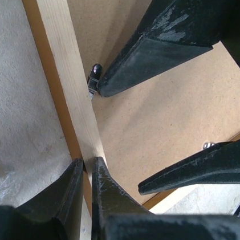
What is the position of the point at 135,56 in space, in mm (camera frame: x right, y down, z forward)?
(8, -32, 126)

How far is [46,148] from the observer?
0.483ft

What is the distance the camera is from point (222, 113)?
0.781 ft

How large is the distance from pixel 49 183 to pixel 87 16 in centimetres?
10.4

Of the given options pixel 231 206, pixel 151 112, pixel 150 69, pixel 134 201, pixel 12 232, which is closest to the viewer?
pixel 12 232

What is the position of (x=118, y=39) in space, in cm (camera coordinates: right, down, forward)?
(-0.1, -4.8, 14.7)

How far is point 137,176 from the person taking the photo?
0.625 ft

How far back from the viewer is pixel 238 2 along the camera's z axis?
0.12 m

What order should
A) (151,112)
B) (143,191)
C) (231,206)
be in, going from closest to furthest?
(143,191) → (151,112) → (231,206)

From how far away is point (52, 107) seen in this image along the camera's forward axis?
0.14m

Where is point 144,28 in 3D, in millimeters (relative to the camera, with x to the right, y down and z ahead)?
(11, -42, 115)

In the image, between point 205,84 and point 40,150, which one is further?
point 205,84

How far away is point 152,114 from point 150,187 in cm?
7.7

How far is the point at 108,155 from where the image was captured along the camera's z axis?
0.17 meters

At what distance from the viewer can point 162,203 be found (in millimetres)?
210

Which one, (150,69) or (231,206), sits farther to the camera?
(231,206)

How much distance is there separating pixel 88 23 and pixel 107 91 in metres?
0.04

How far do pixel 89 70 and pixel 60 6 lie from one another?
0.04 meters

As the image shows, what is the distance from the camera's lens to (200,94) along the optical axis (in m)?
0.21

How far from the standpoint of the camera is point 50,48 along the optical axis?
11.3cm

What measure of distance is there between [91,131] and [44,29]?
60 millimetres

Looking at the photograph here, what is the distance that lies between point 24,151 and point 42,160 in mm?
14
